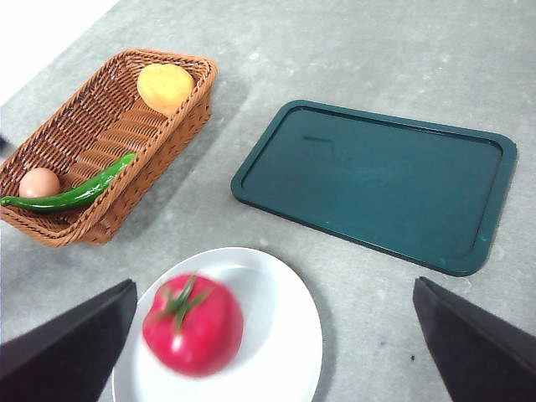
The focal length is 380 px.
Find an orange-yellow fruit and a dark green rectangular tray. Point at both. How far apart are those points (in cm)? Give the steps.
Orange-yellow fruit: at (164, 84), depth ~ 47.6 cm
Dark green rectangular tray: at (412, 190), depth ~ 37.4 cm
Difference in the image plane ~ 30.6 cm
Depth difference = 47.6 - 37.4 = 10.2 cm
Straight-line distance = sqrt(difference in the image plane**2 + depth difference**2) = sqrt(30.6**2 + 10.2**2) = 32.3 cm
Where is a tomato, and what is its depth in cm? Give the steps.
Pixel: (193, 332)
Opposite edges: (150, 308), (240, 344)
Apparent size = sqrt((240 - 150)**2 + (344 - 308)**2) = 97 px
True size ~ 8.0 cm
Distance from the camera = focal length * true size / apparent size = 380 * 8.0 / 97 = 31.3 cm
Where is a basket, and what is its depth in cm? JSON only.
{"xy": [105, 123], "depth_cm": 55.6}
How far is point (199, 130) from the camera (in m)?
0.509
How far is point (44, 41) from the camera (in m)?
0.740
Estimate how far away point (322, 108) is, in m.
0.467
